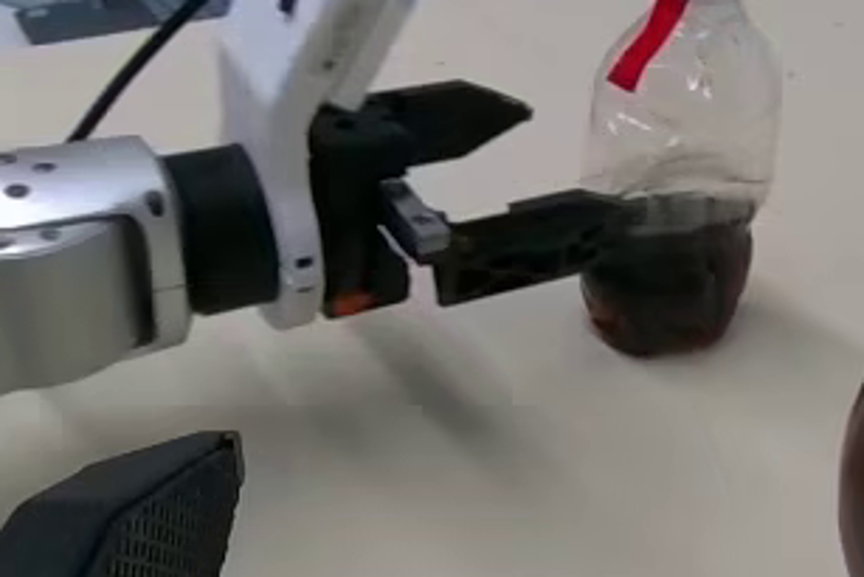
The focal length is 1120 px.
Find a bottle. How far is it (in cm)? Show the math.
Location: (685, 128)
Edges: (592, 124), (774, 147)
Apparent size = sqrt((774 - 592)**2 + (147 - 124)**2) = 183 px
True size ~ 6.3 cm
Distance = focal length * true size / apparent size = 1120 * 6.3 / 183 = 38.6 cm
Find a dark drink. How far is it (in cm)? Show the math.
Location: (659, 291)
Edges: (589, 308), (751, 269)
Apparent size = sqrt((751 - 589)**2 + (308 - 269)**2) = 167 px
True size ~ 6.1 cm
Distance = focal length * true size / apparent size = 1120 * 6.1 / 167 = 40.9 cm
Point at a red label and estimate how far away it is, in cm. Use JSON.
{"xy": [671, 1], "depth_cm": 35.2}
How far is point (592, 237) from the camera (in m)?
0.38
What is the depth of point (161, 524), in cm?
8.3
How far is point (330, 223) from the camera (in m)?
0.33
